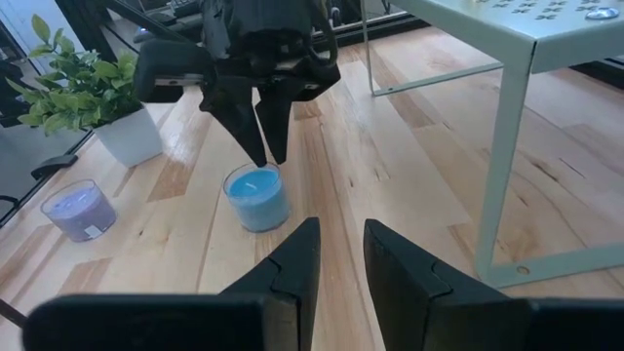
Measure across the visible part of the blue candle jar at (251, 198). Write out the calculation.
True size ~ 4.5 cm
Edge pixels: (233, 205), (284, 188)
Size in pixels = sqrt((284 - 233)**2 + (205 - 188)**2) = 54 px
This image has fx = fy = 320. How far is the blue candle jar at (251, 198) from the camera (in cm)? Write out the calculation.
Distance = focal length * true size / size in pixels = 320 * 4.5 / 54 = 26.7 cm
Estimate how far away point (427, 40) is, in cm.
60.4
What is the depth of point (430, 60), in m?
0.518
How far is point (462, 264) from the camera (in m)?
0.220
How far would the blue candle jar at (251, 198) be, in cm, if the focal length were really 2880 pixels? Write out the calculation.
Distance = focal length * true size / size in pixels = 2880 * 4.5 / 54 = 240.0 cm
